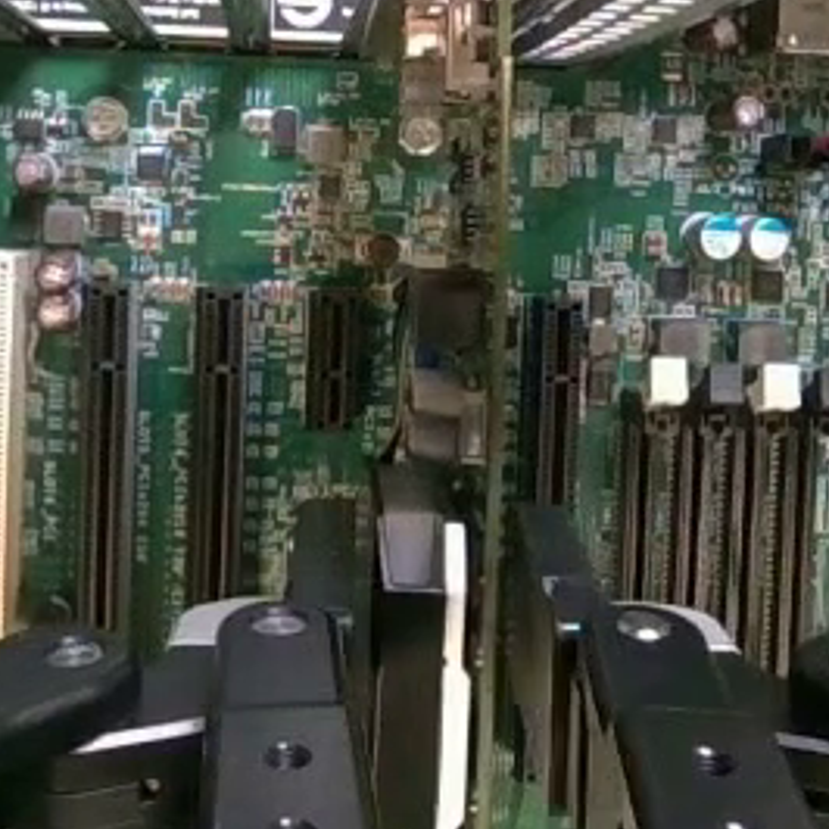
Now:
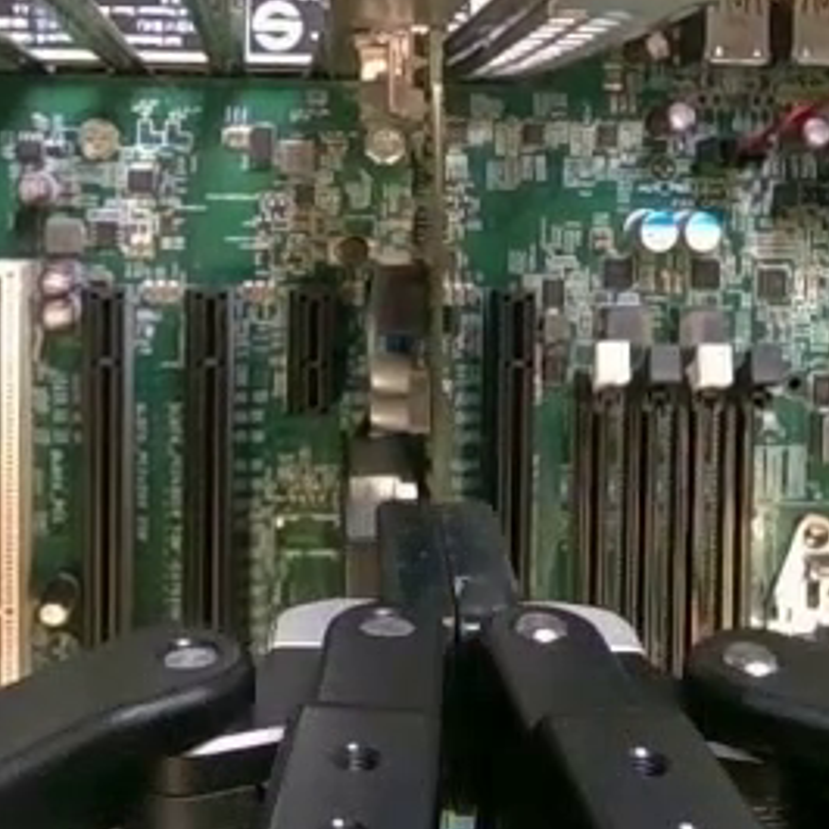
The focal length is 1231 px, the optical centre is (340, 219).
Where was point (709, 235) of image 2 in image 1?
[775, 243]
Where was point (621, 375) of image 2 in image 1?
[677, 394]
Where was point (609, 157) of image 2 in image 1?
[665, 154]
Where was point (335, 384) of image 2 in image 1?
[358, 396]
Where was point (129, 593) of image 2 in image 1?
[125, 619]
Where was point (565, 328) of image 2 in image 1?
[613, 341]
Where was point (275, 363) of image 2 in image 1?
[293, 371]
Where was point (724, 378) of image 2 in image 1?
[791, 400]
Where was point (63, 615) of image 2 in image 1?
hidden
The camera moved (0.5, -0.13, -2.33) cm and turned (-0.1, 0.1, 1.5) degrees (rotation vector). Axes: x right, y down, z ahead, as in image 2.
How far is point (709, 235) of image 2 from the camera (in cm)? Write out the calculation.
Match in image 1: (775, 243)
Lens distortion: small
Without the rotation = (775, 243) rotated by (0.1, -0.1, -1.5) degrees = (773, 229)
Shift in x = 773 − 709 = 64 px
Pixels from centre = 773 − 340 = 433 px
Depth = (focal length × move right − pixels from centre × move ahead) ÷ shift = (1231 × 0.5 − 433 × (-2.33)) ÷ 64 = (615.5 − (-1008.89)) ÷ 64 = 1624.39 ÷ 64 = 25.4 cm
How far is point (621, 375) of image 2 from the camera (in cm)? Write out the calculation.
Match in image 1: (677, 394)
Lens distortion: small
Without the rotation = (677, 394) rotated by (0.1, -0.1, -1.5) degrees = (679, 383)
Shift in x = 679 − 621 = 58 px
Pixels from centre = 679 − 340 = 339 px
Depth = (focal length × move right − pixels from centre × move ahead) ÷ shift = (1231 × 0.5 − 339 × (-2.33)) ÷ 58 = (615.5 − (-789.87)) ÷ 58 = 1405.37 ÷ 58 = 24.2 cm
